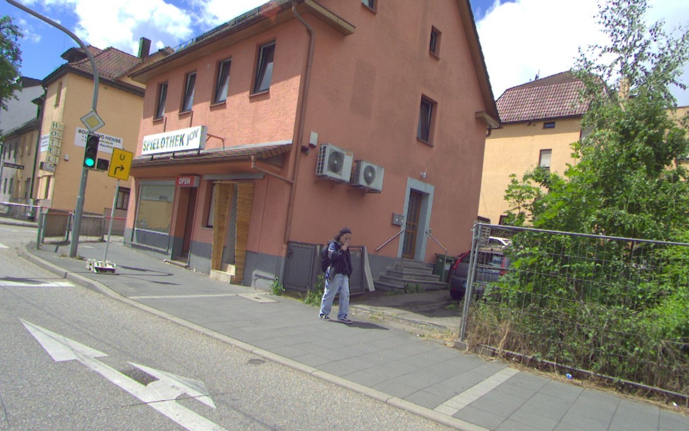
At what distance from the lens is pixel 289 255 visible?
34.6 ft

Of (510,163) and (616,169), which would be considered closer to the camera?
(616,169)

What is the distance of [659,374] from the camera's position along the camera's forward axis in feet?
18.3

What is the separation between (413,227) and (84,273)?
9112 mm

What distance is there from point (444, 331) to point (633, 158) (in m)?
4.55

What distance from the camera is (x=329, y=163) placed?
10929mm

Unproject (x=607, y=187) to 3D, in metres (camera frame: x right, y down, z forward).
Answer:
(4.81, -0.48, 8.19)

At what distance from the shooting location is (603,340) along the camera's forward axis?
5.97 m

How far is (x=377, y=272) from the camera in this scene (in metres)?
13.0

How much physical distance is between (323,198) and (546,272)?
6.01 metres

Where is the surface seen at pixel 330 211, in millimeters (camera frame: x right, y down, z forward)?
(-353, -95, 11659)

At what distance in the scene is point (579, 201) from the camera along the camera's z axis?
6.70 meters

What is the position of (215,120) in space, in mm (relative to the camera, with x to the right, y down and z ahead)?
(-3771, -2673, 13629)

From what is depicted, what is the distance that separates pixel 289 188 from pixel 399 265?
4497 mm

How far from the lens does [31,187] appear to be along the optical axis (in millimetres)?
29985

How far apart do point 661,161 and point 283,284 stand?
799cm

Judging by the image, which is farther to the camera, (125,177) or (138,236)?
(138,236)

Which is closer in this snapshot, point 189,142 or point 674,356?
point 674,356

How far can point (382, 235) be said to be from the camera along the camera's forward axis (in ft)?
42.8

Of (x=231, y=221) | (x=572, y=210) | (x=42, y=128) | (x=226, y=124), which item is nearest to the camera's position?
(x=572, y=210)

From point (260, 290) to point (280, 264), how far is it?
86 cm

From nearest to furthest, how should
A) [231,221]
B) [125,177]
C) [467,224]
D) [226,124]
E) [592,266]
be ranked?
[592,266] < [125,177] < [231,221] < [226,124] < [467,224]

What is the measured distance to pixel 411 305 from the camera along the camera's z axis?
10978mm
